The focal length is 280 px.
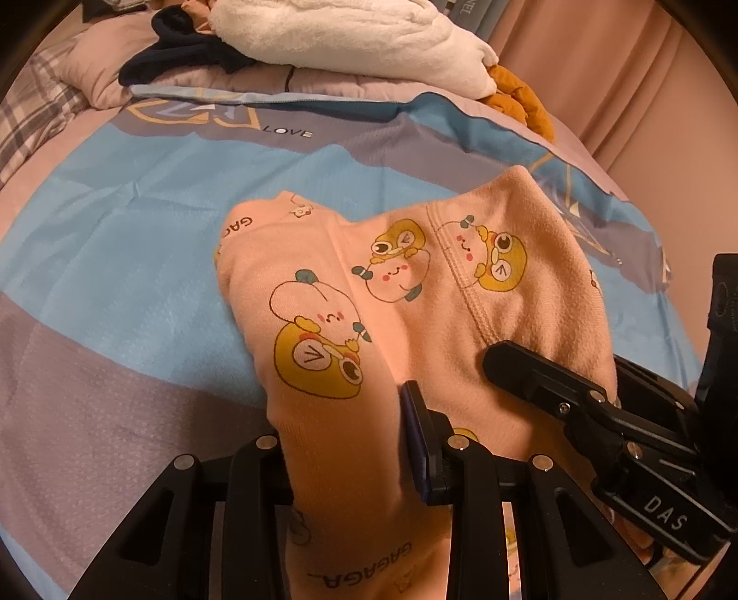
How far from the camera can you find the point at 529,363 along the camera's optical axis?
0.088 meters

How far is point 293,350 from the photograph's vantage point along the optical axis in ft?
0.265

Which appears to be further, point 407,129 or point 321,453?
point 407,129

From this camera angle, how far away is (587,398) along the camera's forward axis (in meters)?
0.072

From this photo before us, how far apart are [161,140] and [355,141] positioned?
237 millimetres

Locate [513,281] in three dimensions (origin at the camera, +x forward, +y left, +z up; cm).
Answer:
(10.5, -6.0, 1.4)

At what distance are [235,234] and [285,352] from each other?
63 millimetres

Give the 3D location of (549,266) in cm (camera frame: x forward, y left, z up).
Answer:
(9.8, -7.5, 2.0)

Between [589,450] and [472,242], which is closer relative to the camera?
[589,450]

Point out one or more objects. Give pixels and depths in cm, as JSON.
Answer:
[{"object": "peach garment", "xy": [415, 323], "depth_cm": 11.9}]

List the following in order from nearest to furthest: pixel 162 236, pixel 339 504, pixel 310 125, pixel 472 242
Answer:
pixel 339 504 → pixel 472 242 → pixel 162 236 → pixel 310 125

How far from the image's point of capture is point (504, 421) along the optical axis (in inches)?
3.89

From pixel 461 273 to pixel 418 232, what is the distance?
0.099 feet

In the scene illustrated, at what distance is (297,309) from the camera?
0.090 metres

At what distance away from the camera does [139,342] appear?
0.403 ft

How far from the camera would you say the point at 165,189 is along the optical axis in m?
0.184

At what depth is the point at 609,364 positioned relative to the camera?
7.7 centimetres

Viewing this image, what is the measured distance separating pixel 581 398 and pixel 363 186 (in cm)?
23.7
